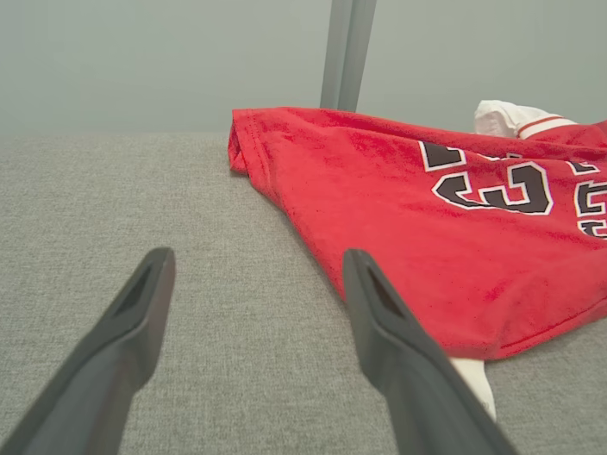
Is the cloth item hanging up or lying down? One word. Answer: Lying
Range to the surface at (498, 185) in cm? Answer: roughly 31.8 cm
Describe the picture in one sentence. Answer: A red fabric item with black, white-edged lettering lies on a grey textured surface in front of a pale wall, with two dark gripper fingers in the foreground.
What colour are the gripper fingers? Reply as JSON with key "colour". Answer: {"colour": "dark grey"}
